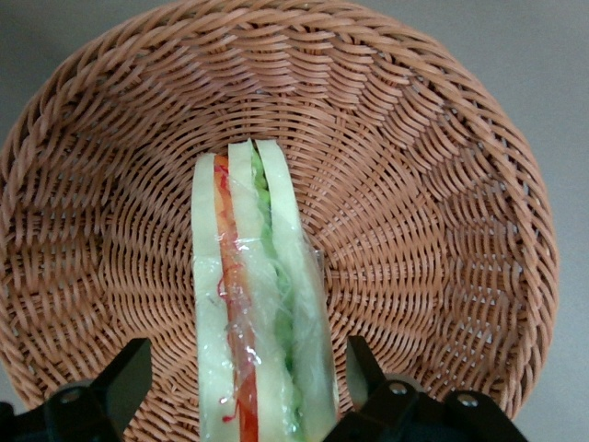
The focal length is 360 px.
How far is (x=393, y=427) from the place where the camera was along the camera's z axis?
8.9cm

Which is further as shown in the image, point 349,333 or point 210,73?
point 349,333

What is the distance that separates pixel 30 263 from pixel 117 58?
0.397 ft

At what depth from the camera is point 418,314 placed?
0.22 m

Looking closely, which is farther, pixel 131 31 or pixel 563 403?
pixel 563 403

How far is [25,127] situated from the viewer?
0.17m

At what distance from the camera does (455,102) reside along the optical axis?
15.9 centimetres

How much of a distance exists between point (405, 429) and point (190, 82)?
0.18m

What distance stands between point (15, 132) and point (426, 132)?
201 millimetres

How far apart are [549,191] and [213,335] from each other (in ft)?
0.72

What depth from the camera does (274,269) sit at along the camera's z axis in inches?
5.59

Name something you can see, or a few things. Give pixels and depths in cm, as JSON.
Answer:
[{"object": "basket", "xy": [441, 229], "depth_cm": 21.2}, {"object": "sandwich", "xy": [257, 304], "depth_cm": 13.4}]

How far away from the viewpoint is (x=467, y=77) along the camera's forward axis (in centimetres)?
15.7

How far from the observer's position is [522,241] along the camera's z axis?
6.74 inches

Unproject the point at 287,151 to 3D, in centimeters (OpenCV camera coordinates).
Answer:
(-0.5, -4.2, 20.2)

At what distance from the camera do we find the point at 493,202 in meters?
0.18

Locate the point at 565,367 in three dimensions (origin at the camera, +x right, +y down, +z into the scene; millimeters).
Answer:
(184, 97, 244)

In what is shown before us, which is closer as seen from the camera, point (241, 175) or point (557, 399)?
point (241, 175)
